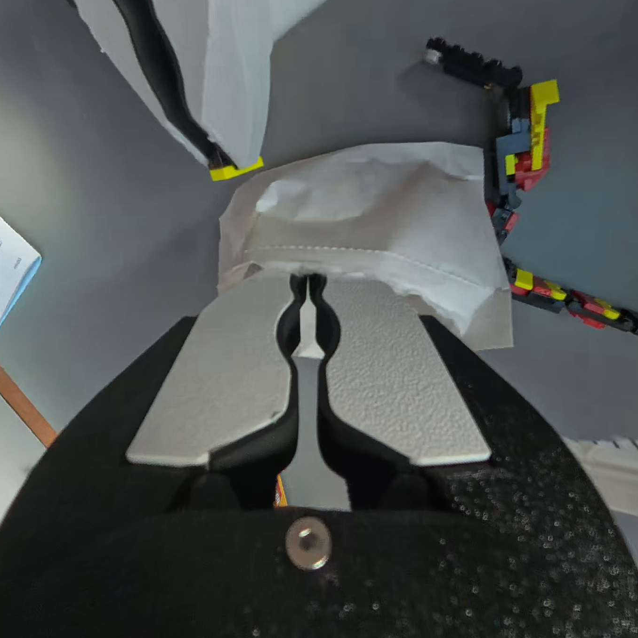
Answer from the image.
The long strip at pixel x=584, y=307 is how far from the camera? A rough figure will do.
about 18 cm
Please estimate how far the grey table at pixel x=349, y=50 lies from the white paper bag at pixel x=364, y=221. A rough figure will do.
about 10 cm
Identify whichever of the grey table at pixel x=349, y=50 and the white paper bag at pixel x=364, y=221 lies farther from the camera.
the grey table
Checking: how far is pixel x=533, y=126 from my camera right now? A rough figure will do.
about 15 cm
Estimate the real-world distance between pixel x=59, y=56 and the long strip at pixel x=584, y=307. A rough figure will do.
about 30 cm
Based on this photo, what's the distance between pixel x=576, y=357 and pixel x=465, y=367? A rough figure will do.
about 16 cm
